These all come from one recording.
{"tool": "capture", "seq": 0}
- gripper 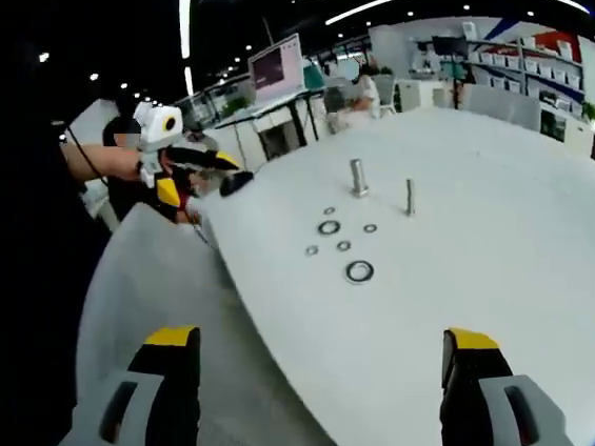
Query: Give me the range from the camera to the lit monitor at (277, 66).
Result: 74.0 cm
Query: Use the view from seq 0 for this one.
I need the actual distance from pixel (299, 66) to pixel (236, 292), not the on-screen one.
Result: 77.1 cm
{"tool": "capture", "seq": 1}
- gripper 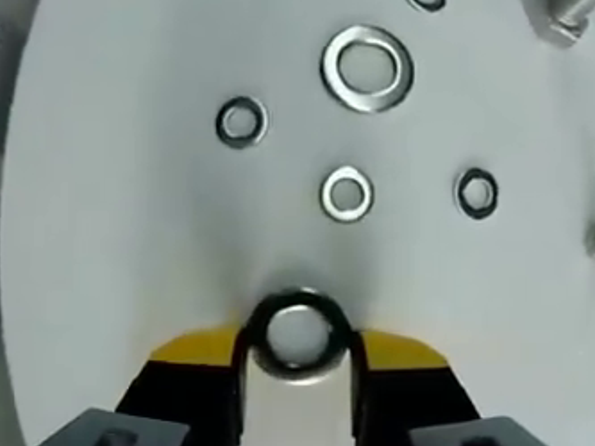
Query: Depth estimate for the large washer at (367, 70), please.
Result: 12.9 cm
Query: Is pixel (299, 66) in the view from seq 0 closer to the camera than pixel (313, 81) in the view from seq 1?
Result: No
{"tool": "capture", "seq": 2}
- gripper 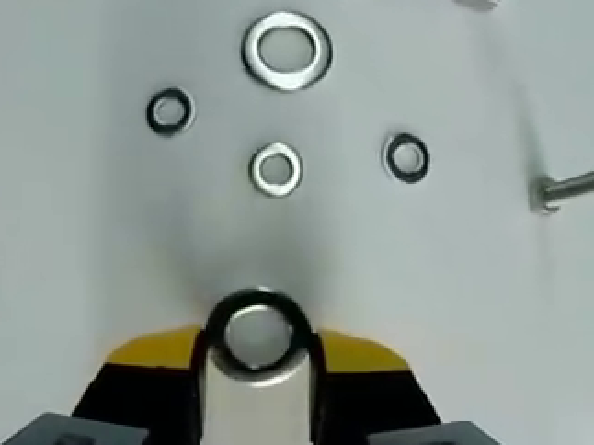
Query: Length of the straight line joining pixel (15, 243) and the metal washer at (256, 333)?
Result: 10.0 cm
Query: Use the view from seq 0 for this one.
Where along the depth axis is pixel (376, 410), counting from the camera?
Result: 12.3 cm
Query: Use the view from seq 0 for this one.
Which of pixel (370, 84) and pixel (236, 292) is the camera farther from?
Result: Pixel (370, 84)
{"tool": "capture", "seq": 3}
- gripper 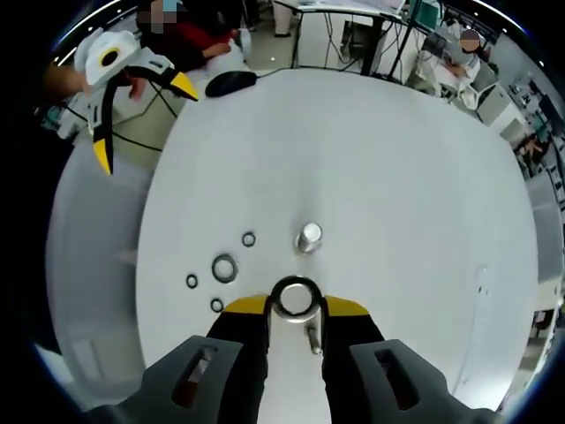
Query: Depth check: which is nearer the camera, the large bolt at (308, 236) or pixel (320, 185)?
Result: The large bolt at (308, 236)
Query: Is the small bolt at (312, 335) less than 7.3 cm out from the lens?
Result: No
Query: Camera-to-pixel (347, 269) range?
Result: 21.0 cm
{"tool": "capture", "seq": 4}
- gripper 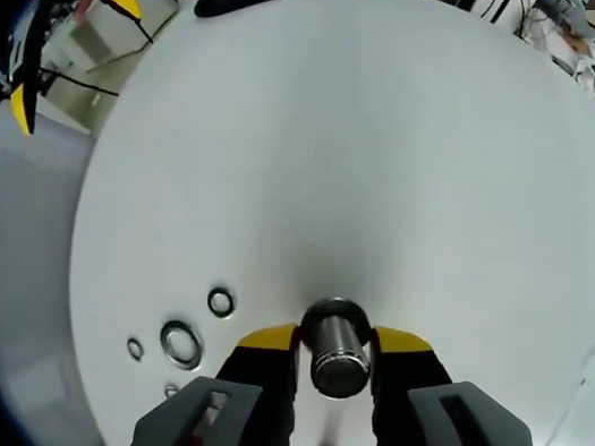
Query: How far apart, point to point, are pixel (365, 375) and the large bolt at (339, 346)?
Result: 1.4 cm
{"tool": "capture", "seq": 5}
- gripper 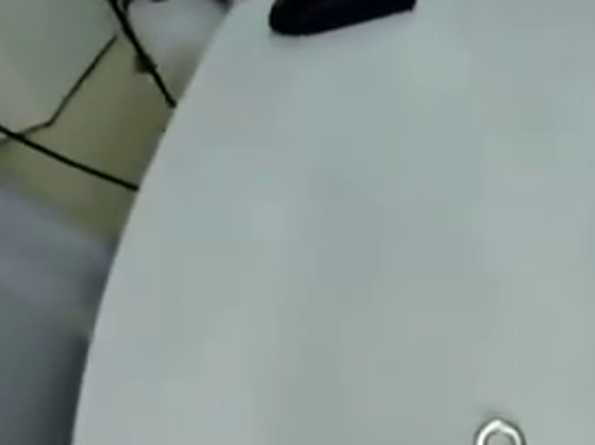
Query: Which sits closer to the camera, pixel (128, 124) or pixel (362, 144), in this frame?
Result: Pixel (362, 144)
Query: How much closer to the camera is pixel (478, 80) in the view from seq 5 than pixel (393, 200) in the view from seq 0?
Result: 8.7 cm
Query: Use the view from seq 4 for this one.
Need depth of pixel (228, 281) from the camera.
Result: 13.9 cm
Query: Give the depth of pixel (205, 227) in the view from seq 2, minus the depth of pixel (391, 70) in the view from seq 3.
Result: -92.9 cm
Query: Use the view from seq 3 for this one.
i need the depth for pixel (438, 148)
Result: 26.4 cm
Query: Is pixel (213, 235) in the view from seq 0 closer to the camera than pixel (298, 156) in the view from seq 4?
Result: No
